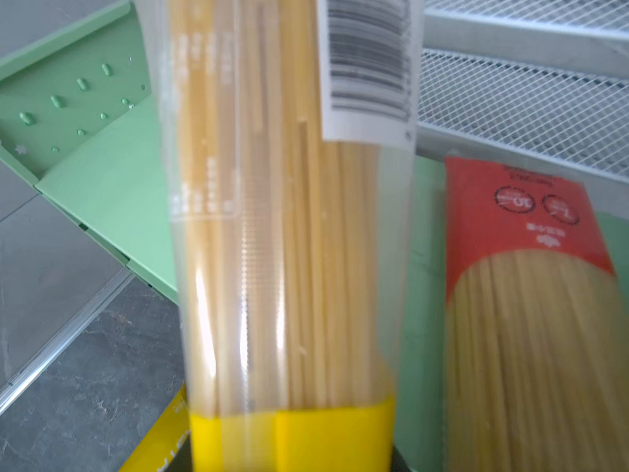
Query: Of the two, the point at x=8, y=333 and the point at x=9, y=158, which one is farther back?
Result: the point at x=8, y=333
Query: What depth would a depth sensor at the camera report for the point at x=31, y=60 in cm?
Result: 21.6 cm
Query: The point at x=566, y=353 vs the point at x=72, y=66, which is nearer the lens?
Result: the point at x=566, y=353
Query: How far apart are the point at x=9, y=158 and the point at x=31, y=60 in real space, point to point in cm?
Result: 8.4 cm
